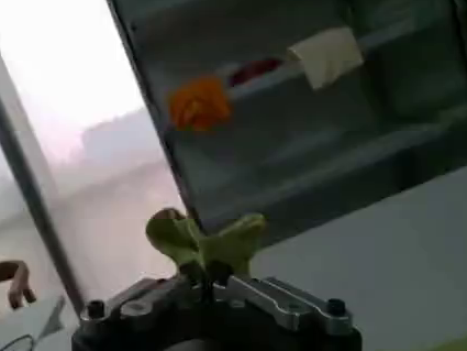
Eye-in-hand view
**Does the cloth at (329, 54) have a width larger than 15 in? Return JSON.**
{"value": false}

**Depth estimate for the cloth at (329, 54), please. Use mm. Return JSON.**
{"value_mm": 1174}

